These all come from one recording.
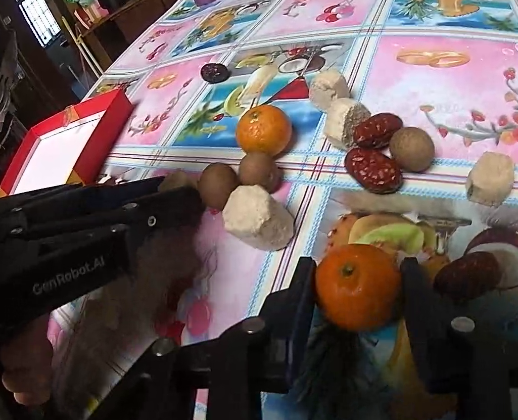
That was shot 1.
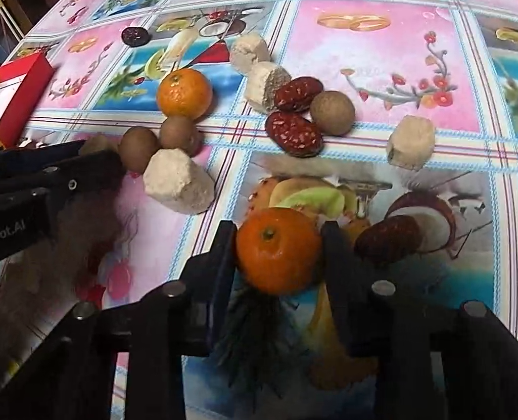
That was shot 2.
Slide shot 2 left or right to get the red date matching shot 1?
right

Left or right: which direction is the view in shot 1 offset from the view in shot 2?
left

